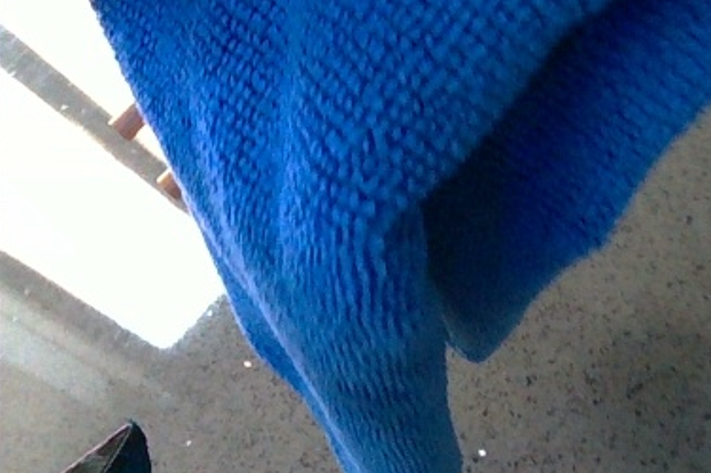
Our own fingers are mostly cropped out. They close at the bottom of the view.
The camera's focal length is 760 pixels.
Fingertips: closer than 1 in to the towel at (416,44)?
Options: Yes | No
No

